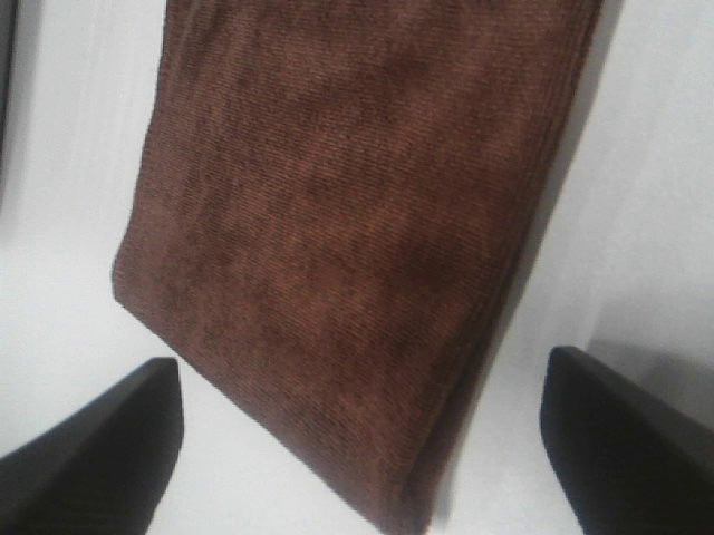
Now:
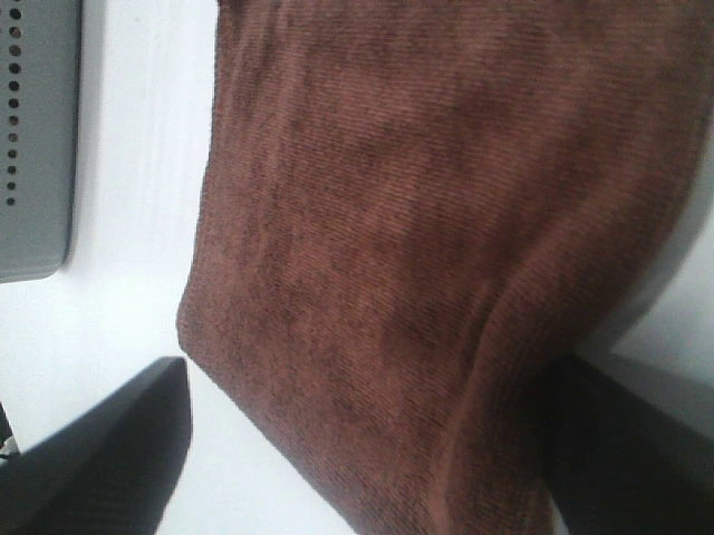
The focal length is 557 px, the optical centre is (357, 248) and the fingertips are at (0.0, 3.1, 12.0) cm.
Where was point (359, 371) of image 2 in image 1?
[288, 300]
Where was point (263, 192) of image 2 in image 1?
[207, 145]
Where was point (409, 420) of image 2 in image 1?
[330, 335]
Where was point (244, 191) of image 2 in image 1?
[187, 145]
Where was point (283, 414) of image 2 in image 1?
[215, 347]
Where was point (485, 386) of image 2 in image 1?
[399, 298]
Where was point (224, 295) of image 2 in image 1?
[162, 245]
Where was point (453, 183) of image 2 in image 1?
[379, 132]
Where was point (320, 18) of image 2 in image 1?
out of view
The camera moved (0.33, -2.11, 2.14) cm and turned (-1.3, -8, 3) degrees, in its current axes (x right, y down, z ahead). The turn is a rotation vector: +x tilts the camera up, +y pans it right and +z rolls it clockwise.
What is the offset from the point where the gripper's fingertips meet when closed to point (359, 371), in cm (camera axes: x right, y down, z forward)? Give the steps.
Same point in image 1: (288, 300)
Lens distortion: small
Without the rotation = (288, 300) rotated by (1.3, 8, -3) degrees = (369, 288)
Shift in y = 288 - 371 = -83 px
Pixels from centre = 288 - 248 = 40 px
Depth = (focal length * move down - pixels from centre * move ahead) / shift = (557 * (-2.11) - 40 * 2.14) / (-83) = (-1175.27 - 85.6) / (-83) = -1260.87 / (-83) = 15.2 cm
Right of the camera = (x - centre x) * depth / focal length = (359 - 357) * 15.2 / 557 = 0.1 cm
Down from the camera = (y - centre y) * depth / focal length = (371 - 248) * 15.2 / 557 = 3.4 cm
From the fingertips = (right, down, depth) - fingertips = (0.1, 3.4, 15.2) - (0.0, 3.1, 12.0) = (0.1, 0.3, 3.2) cm
Between the fingers? no
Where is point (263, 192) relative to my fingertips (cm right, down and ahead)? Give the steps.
Same point in image 1: (207, 145)
Lens distortion: small
Without the rotation = (207, 145) rotated by (1.3, 8, -3) degrees = (282, 141)
Shift in y = 141 - 192 = -51 px
Pixels from centre = 141 - 248 = -107 px
Depth = (focal length * move down - pixels from centre * move ahead) / shift = (557 * (-2.11) - (-107) * 2.14) / (-51) = (-1175.27 - (-228.98)) / (-51) = -946.29 / (-51) = 18.6 cm
Right of the camera = (x - centre x) * depth / focal length = (263 - 357) * 18.6 / 557 = -3.1 cm
Down from the camera = (y - centre y) * depth / focal length = (192 - 248) * 18.6 / 557 = -1.9 cm
From the fingertips = (right, down, depth) - fingertips = (-3.1, -1.9, 18.6) - (0.0, 3.1, 12.0) = (-3.1, -5.0, 6.6) cm
Between the fingers? no
